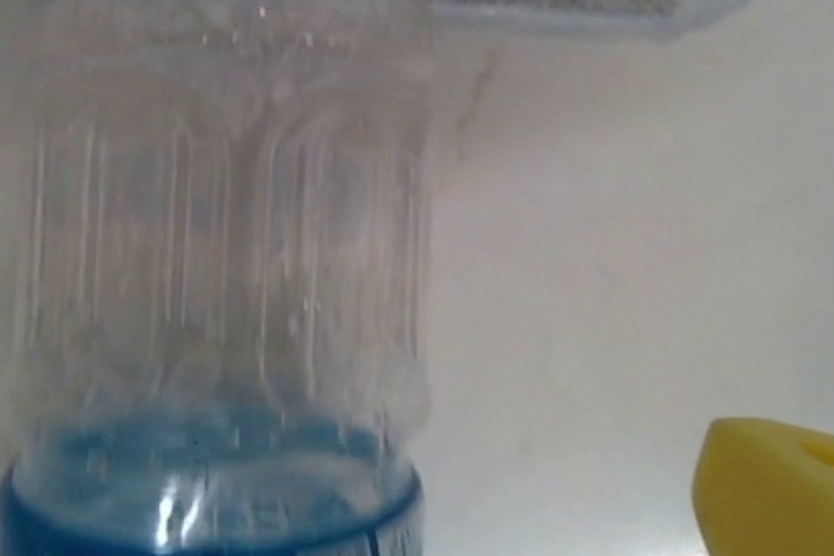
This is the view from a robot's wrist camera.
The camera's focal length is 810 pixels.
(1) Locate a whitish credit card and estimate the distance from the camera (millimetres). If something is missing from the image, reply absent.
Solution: absent
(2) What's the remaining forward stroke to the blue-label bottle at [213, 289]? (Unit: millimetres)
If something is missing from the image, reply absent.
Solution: roughly 62 millimeters
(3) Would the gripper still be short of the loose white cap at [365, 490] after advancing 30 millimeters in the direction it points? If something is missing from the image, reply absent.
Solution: absent
